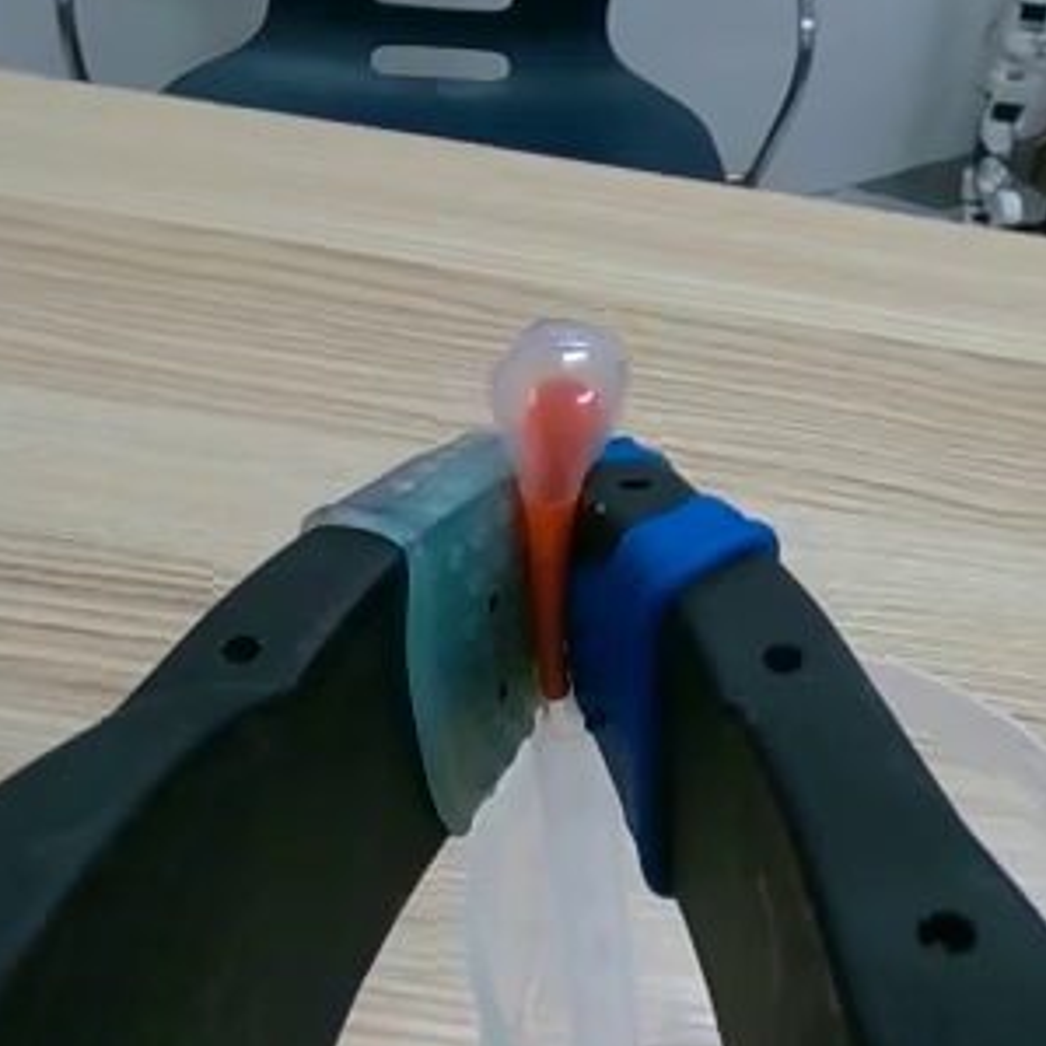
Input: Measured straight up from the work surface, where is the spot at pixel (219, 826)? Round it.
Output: 0.15 metres.
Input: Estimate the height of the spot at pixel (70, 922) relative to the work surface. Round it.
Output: 0.16 metres.
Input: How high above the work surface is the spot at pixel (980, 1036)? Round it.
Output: 0.17 metres.
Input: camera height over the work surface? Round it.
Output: 0.22 metres.
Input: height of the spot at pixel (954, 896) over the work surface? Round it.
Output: 0.16 metres.
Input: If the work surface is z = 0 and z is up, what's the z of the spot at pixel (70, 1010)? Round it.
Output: 0.16 metres.
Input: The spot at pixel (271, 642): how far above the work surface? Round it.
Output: 0.15 metres.
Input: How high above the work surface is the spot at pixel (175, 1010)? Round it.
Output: 0.15 metres.
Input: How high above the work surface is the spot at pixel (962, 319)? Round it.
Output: 0.00 metres.
